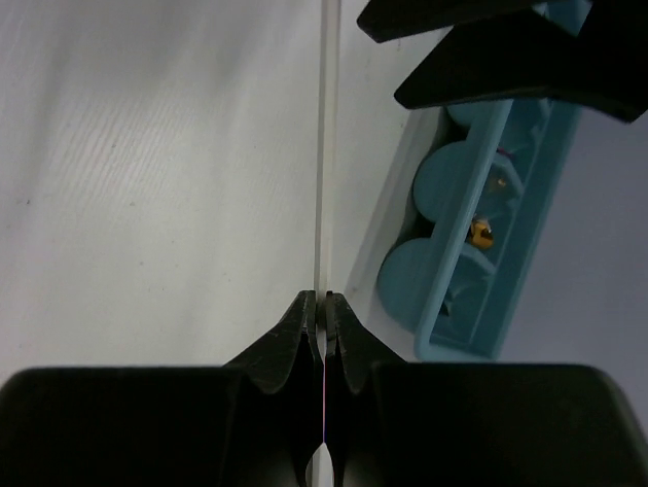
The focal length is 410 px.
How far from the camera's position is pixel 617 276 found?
564mm

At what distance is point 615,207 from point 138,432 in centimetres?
71.8

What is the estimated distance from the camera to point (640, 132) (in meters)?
0.60

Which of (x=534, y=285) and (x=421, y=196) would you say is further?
(x=534, y=285)

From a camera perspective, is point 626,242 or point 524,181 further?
point 524,181

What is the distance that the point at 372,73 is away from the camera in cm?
39.2

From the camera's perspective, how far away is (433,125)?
0.50m

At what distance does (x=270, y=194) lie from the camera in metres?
0.33

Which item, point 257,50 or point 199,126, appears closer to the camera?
point 199,126

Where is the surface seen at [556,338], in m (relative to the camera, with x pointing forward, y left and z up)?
(0.583, -0.336, -0.137)

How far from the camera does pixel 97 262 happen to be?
0.24 meters

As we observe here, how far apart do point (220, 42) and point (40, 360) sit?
0.23 meters

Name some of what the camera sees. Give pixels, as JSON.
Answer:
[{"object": "chopstick", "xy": [324, 153]}]

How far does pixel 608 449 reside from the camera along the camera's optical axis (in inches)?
1.18

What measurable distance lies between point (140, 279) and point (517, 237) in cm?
56.6

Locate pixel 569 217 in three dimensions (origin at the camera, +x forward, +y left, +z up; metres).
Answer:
(0.626, -0.380, 0.040)

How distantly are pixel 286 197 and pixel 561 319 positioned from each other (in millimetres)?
472

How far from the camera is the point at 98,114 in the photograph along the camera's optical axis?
22.3 cm
